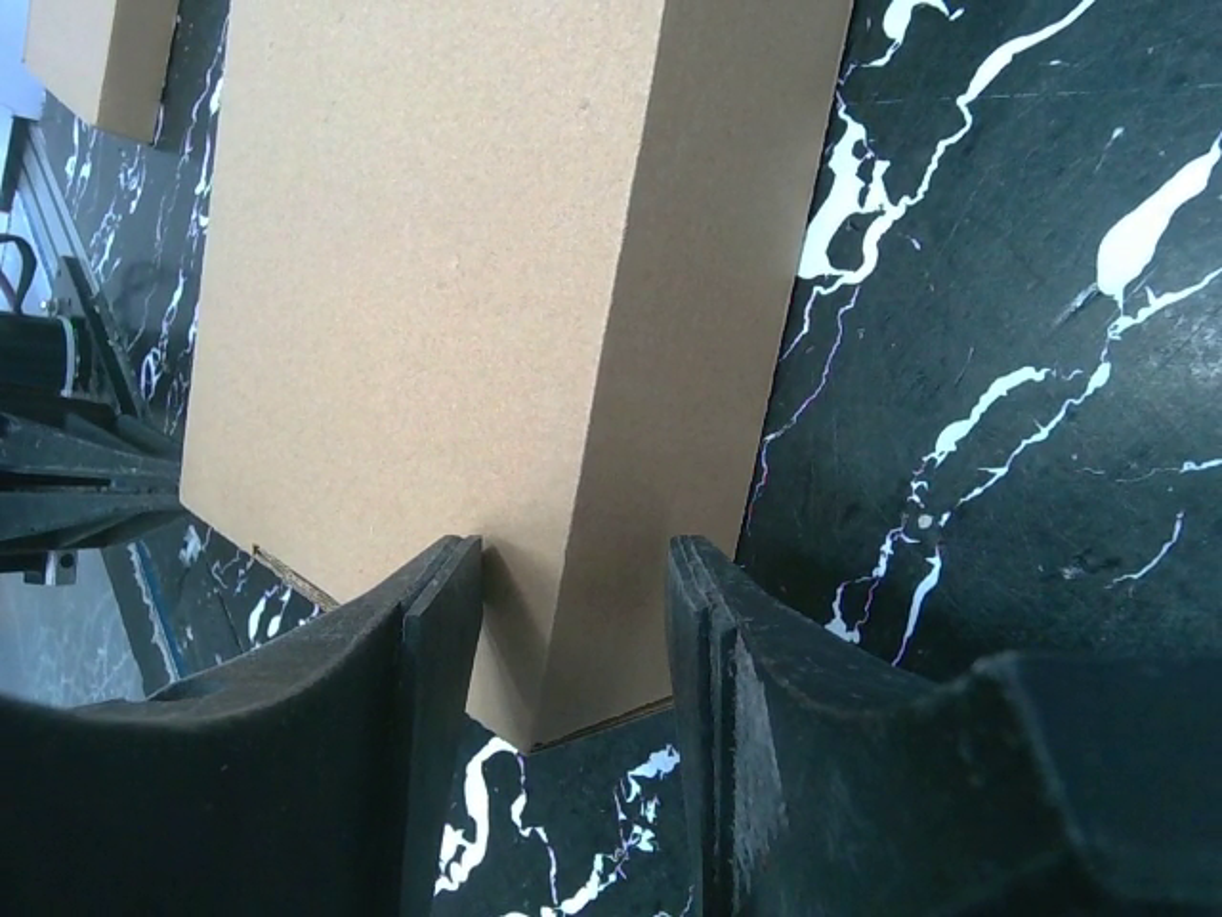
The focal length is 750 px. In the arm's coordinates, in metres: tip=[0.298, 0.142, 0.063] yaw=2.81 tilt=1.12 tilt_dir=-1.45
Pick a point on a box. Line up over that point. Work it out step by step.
Box: pixel (506, 230)
Where the gripper would land: (571, 550)
Offset right in the image ≈ -0.005 m
Offset up in the image ≈ 0.062 m
Image right, in the arm's axes = (cos(yaw), sin(yaw)) = (cos(2.81), sin(2.81)) = (-0.946, 0.326)
Image up, in the arm's axes = (-sin(yaw), cos(yaw)) = (-0.326, -0.946)
Move = offset right × image right + offset up × image up = -0.005 × (-0.946, 0.326) + 0.062 × (-0.326, -0.946) = (-0.015, -0.060) m
New position = tip + move = (0.298, 0.142) + (-0.015, -0.060) = (0.283, 0.082) m
Distance to move = √((-0.015)² + (-0.060)²) = 0.062 m
Lined up before moving (within 0.02 m)? 0.062 ≥ 0.02, so no
